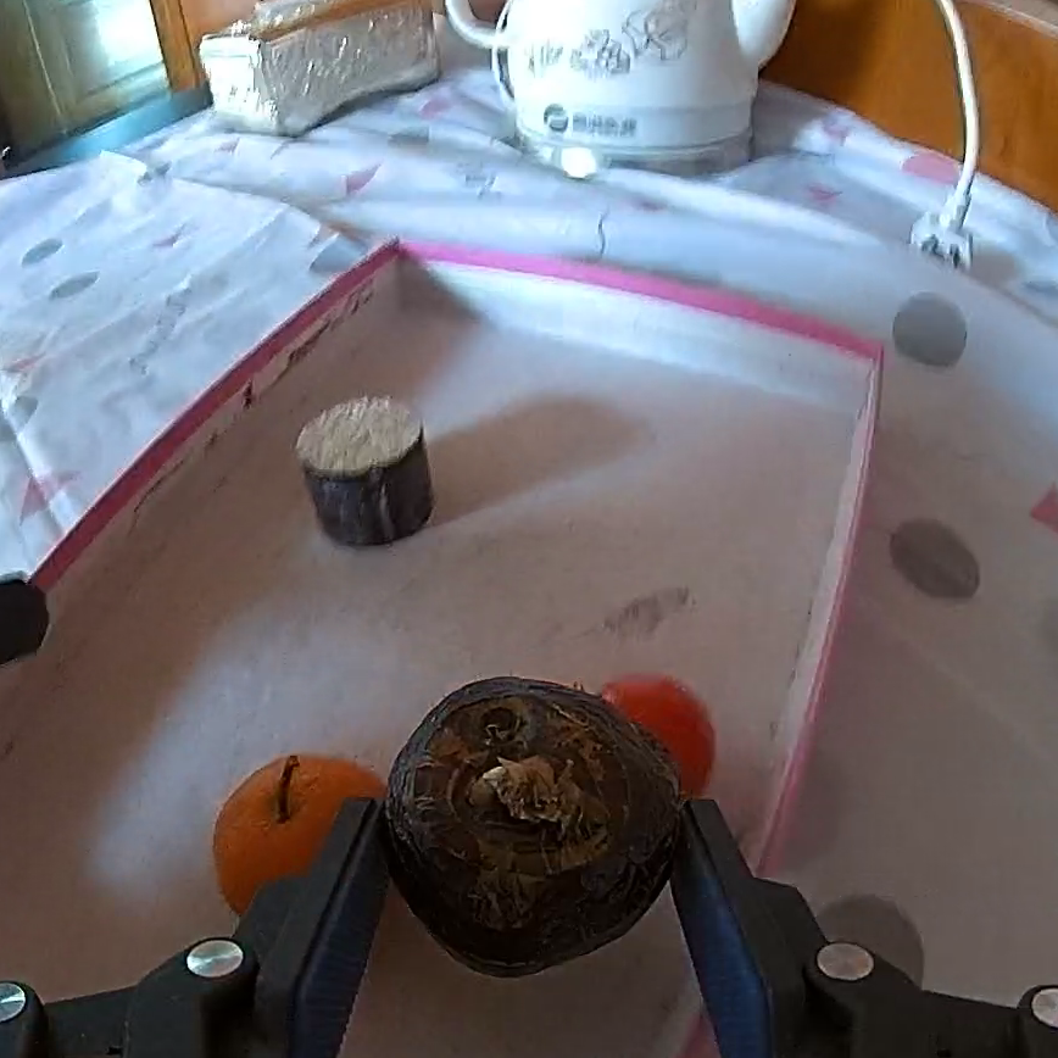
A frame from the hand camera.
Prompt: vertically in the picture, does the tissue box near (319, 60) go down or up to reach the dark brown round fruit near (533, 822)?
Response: down

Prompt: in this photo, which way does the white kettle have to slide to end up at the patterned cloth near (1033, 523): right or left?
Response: right

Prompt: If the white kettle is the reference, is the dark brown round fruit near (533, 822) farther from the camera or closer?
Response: closer

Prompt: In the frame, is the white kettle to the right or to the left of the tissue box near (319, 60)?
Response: right

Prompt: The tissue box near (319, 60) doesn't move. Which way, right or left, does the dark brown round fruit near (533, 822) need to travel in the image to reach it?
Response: left

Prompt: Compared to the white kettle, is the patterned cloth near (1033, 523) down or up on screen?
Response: down

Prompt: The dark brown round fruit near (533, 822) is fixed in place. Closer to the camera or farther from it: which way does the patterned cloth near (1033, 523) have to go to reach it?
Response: closer

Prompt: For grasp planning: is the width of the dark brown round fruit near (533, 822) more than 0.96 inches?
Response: Yes

